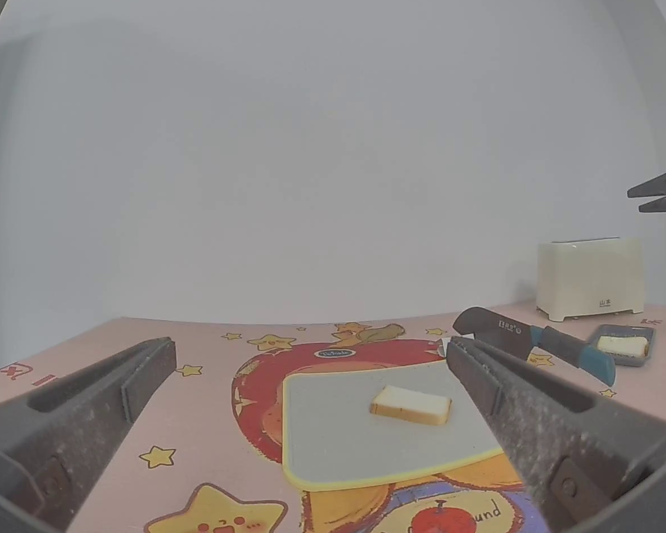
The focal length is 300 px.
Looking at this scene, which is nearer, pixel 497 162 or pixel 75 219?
pixel 75 219

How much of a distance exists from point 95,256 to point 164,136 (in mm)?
326

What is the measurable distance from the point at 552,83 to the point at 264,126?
94.8cm

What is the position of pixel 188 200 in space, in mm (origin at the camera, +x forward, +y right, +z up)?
(591, -318, 136)

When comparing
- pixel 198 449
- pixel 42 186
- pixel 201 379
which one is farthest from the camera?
pixel 42 186

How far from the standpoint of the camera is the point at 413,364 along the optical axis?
0.434 m

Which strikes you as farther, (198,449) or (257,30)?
(257,30)

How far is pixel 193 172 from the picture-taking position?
0.587 m

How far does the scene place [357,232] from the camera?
2.171 ft

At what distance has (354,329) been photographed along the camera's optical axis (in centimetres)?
61.8

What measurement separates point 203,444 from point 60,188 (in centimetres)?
70.1

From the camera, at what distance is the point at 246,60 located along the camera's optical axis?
581 mm

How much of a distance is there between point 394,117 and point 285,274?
45.6 centimetres

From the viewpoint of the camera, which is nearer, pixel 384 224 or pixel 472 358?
pixel 472 358

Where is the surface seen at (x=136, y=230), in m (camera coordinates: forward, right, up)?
(0.575, -0.437, 0.065)

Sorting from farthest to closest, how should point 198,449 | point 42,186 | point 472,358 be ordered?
point 42,186 → point 198,449 → point 472,358

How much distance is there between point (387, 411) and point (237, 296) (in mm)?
425

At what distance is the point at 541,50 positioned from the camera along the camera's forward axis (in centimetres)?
72.0

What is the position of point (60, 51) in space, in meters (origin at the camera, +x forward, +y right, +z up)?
(0.476, -0.778, 0.571)

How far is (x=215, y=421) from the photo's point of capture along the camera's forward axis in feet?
0.917

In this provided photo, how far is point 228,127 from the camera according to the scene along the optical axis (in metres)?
0.592

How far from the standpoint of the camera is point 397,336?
22.22 inches

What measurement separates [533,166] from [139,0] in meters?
1.241
